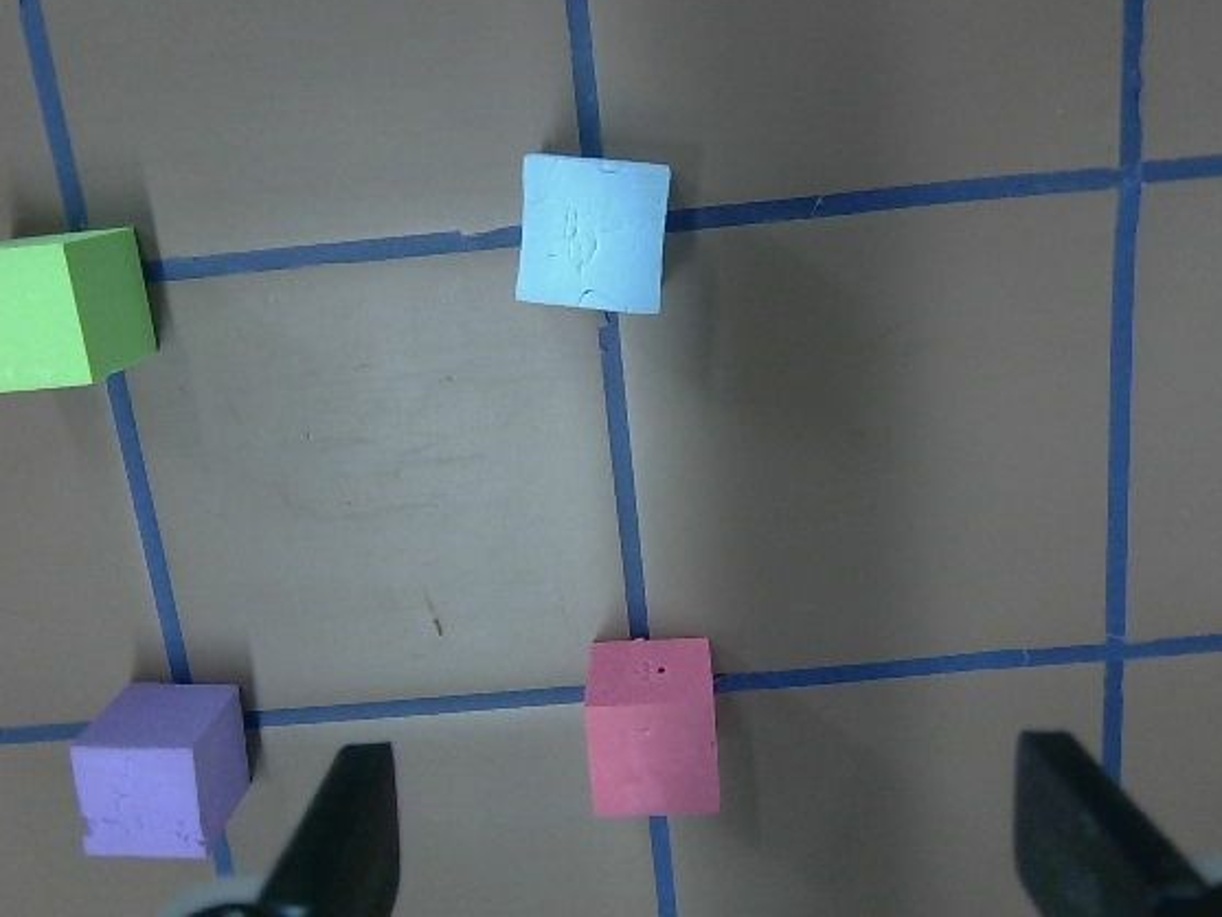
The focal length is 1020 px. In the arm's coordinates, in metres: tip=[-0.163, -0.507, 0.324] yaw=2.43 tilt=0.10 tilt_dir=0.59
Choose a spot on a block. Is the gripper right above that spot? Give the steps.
Block: pixel (36, 312)
Going straight down, the gripper lands at: (668, 372)
Offset right in the image ≈ -0.259 m
Offset up in the image ≈ 0.042 m
Image right, in the arm's axes = (cos(yaw), sin(yaw)) = (cos(2.43), sin(2.43)) = (-0.757, 0.653)
Image up, in the arm's axes = (-sin(yaw), cos(yaw)) = (-0.653, -0.757)
Move = offset right × image right + offset up × image up = -0.259 × (-0.757, 0.653) + 0.042 × (-0.653, -0.757) = (0.169, -0.201) m
New position = tip + move = (-0.163, -0.507) + (0.169, -0.201) = (0.006, -0.708) m
Distance to move = √(0.169² + (-0.201)²) = 0.263 m
Lined up (within 0.02 m)? 0.263 ≥ 0.02, so no
